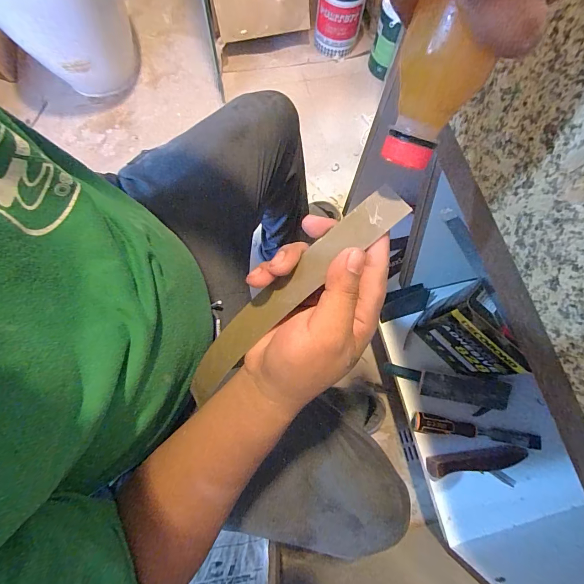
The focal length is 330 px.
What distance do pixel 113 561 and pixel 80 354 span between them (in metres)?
0.156

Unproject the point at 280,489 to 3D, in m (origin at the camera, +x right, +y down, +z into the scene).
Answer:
(-0.013, 0.226, 0.381)

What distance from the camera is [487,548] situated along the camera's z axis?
0.625 metres

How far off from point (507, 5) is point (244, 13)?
4.467 ft

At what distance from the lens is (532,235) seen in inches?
11.02

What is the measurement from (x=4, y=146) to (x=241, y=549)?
693mm

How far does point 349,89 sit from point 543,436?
1.250m

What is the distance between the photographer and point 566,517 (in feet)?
2.216

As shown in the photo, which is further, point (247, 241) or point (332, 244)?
point (247, 241)

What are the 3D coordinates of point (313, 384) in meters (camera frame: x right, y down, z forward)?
(0.014, 0.061, 0.219)

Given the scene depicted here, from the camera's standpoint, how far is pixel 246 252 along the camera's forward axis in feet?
1.552

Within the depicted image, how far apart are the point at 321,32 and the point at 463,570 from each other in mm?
1608

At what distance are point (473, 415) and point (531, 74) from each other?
2.218ft

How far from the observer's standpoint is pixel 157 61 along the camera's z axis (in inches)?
47.71

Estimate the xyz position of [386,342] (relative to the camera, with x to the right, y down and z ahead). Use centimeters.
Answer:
(22.1, 11.7, 77.7)

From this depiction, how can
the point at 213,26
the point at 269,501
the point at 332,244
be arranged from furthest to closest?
the point at 213,26
the point at 269,501
the point at 332,244

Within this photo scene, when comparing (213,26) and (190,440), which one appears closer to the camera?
(190,440)

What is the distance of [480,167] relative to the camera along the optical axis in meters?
0.319

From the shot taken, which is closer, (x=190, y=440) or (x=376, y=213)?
(x=376, y=213)

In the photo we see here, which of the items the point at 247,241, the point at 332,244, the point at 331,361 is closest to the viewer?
the point at 331,361

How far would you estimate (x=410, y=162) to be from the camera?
7.91 inches

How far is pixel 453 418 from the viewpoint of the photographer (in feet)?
2.343

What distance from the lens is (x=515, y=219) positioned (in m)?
0.293
